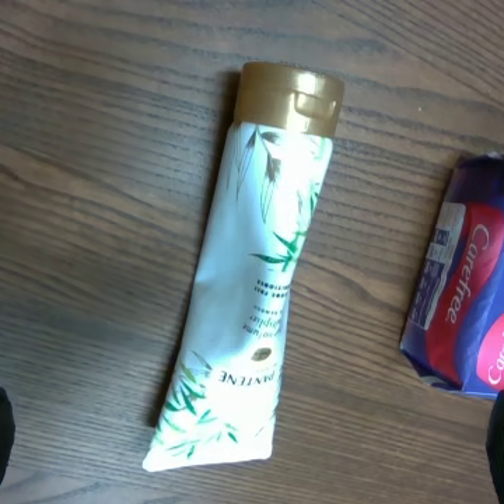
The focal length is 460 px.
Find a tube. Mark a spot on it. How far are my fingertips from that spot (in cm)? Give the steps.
Where the fingertips would meet: pixel (239, 414), depth: about 9.5 cm
Tube: pixel (219, 412), depth: about 22.6 cm
Ahead = object depth - fingertip depth = 22.6 - 9.5 = 13.1 cm
Right of the fingertips: about -1.2 cm
Down from the fingertips: about 4.5 cm
Distance = sqrt(ahead^2 + right^2 + down^2) = sqrt(13.1^2 + (-1.2)^2 + 4.5^2) = 13.9 cm
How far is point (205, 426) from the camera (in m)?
0.23
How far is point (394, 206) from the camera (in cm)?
26.4
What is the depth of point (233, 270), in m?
0.21
